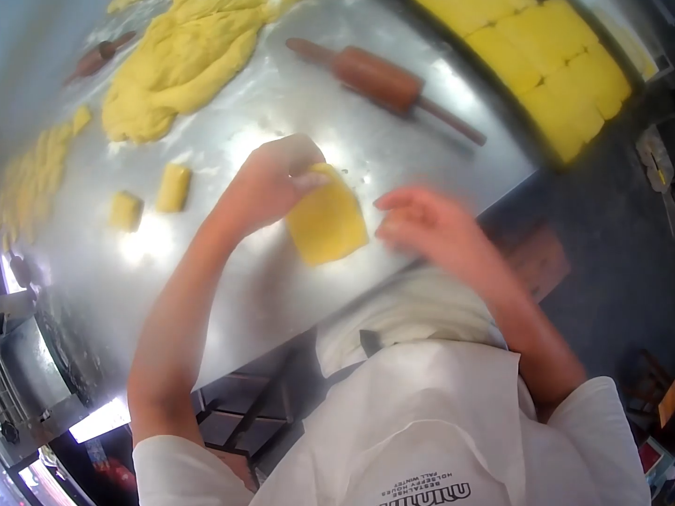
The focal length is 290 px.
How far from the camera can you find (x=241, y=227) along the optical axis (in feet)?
0.881

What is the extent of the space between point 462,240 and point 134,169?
1.837ft

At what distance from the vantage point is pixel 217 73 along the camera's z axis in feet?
1.226

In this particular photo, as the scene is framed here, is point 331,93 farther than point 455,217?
Yes

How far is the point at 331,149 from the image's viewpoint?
1.305ft

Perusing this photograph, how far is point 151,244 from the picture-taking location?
0.452 metres

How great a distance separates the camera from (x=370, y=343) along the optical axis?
389 mm

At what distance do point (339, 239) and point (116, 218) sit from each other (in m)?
0.459

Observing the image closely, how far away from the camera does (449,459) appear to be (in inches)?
6.80

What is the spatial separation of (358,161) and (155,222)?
372mm

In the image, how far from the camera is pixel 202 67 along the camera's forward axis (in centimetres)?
36.0

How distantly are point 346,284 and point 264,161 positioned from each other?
0.210 meters

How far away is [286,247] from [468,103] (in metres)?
0.352

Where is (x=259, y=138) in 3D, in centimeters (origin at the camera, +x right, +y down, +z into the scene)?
(-11.7, -17.2, 39.9)

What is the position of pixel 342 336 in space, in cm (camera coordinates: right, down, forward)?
(0.9, 14.2, 47.5)

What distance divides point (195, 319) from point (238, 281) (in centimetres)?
14.9

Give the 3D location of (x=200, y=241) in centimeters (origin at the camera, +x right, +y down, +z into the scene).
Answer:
(-13.3, -1.1, 25.9)

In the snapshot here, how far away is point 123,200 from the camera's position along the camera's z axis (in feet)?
1.471

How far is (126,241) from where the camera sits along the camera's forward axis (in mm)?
458
